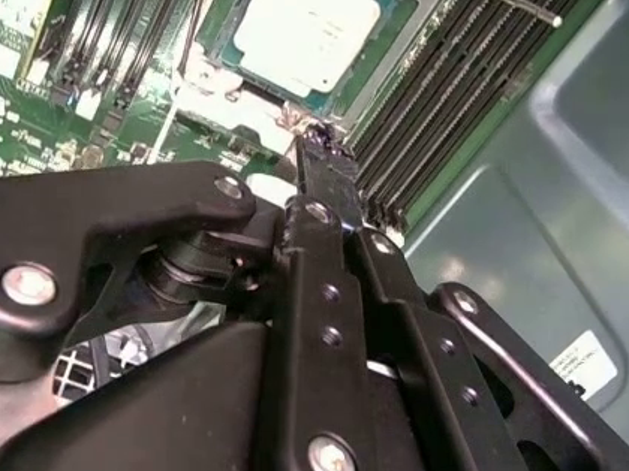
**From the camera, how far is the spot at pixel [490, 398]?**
Approximately 9.1 cm.

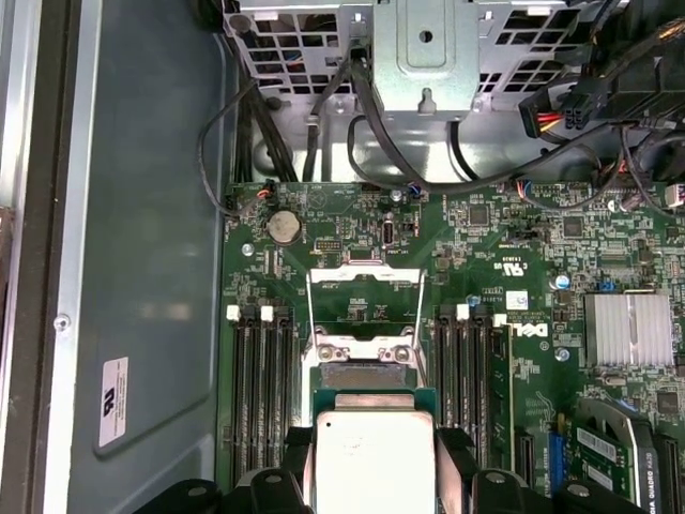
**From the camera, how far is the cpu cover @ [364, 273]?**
Approximately 26.7 cm.

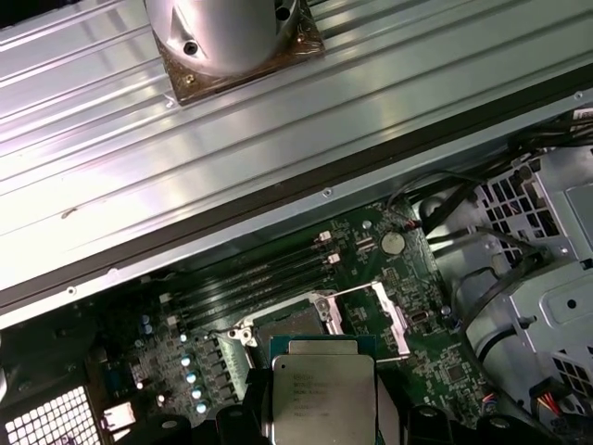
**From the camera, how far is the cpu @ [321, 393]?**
Approximately 14.5 cm.

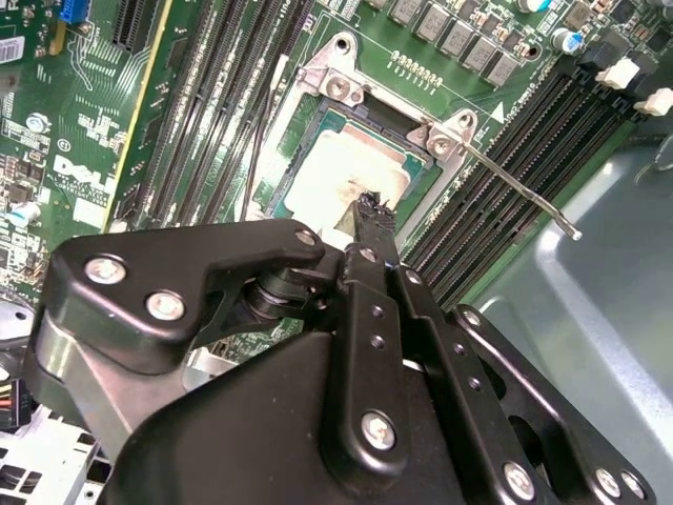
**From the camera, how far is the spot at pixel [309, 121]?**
Approximately 16.4 cm.

